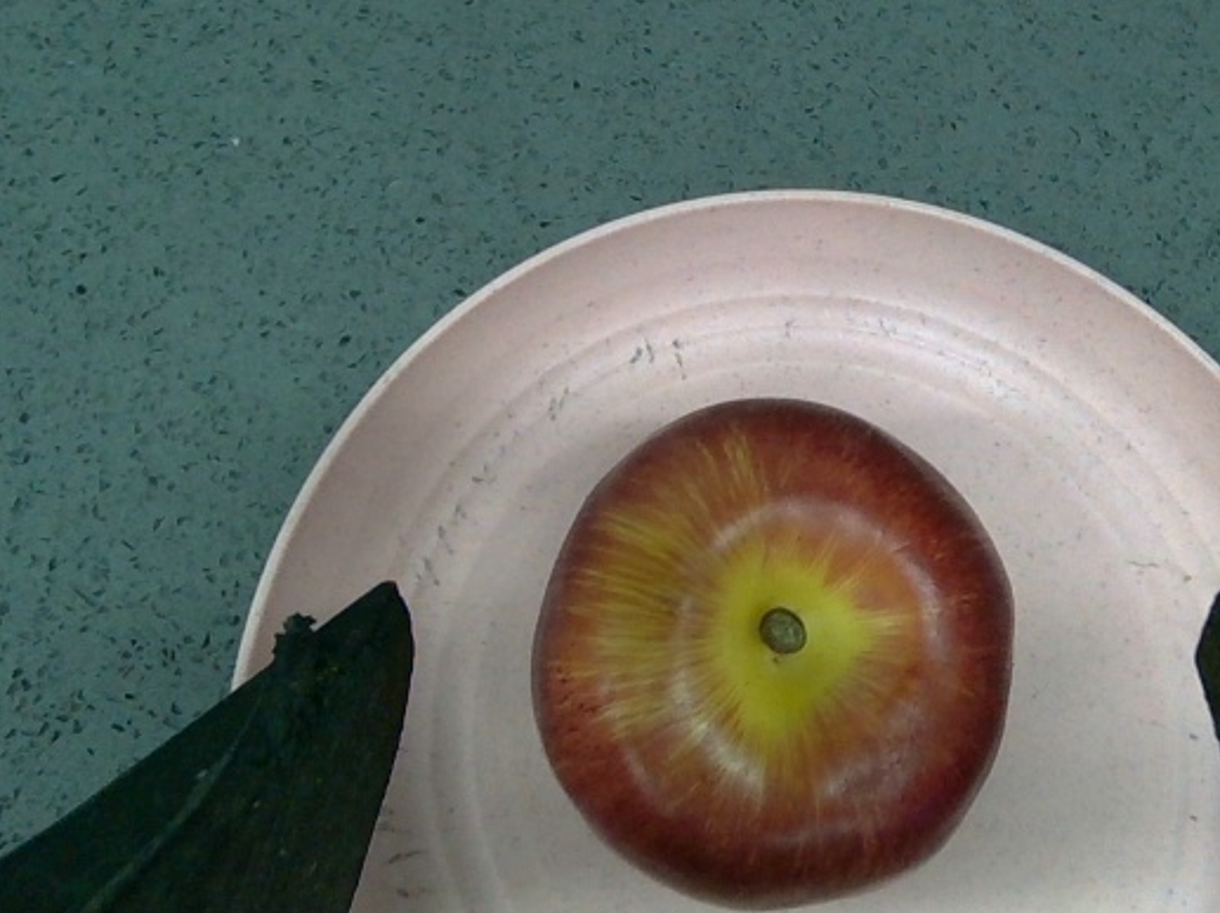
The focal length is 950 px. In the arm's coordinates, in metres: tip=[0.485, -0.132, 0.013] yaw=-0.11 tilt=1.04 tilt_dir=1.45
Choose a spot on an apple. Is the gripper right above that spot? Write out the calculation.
Apple: pixel (772, 649)
Going straight down, the gripper lands at: (772, 701)
Error right in the image ≈ -0.001 m
Error up in the image ≈ 0.007 m
Image right, in the arm's axes = (cos(yaw), sin(yaw)) = (cos(-0.11), sin(-0.11)) = (0.994, -0.110)
Image up, in the arm's axes = (-sin(yaw), cos(yaw)) = (0.110, 0.994)
Move = error right * image right + error up * image up = -0.001 * (0.994, -0.110) + 0.007 * (0.110, 0.994) = (0.000, 0.007) m
Target = tip + move = (0.485, -0.132) + (0.000, 0.007) = (0.485, -0.125) m
Distance to move = sqrt(0.000^2 + 0.007^2) = 0.007 m
Lined up (within 0.02 m)? 0.007 < 0.02, so yes
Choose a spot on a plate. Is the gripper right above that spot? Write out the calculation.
Plate: pixel (1089, 463)
Going straight down, the gripper lands at: (772, 701)
Error right in the image ≈ 0.081 m
Error up in the image ≈ 0.072 m
Image right, in the arm's axes = (cos(yaw), sin(yaw)) = (cos(-0.11), sin(-0.11)) = (0.994, -0.110)
Image up, in the arm's axes = (-sin(yaw), cos(yaw)) = (0.110, 0.994)
Move = error right * image right + error up * image up = 0.081 * (0.994, -0.110) + 0.072 * (0.110, 0.994) = (0.088, 0.063) m
Target = tip + move = (0.485, -0.132) + (0.088, 0.063) = (0.573, -0.069) m
Distance to move = sqrt(0.088^2 + 0.063^2) = 0.108 m
Lined up (within 0.02 m)? 0.108 >= 0.02, so no
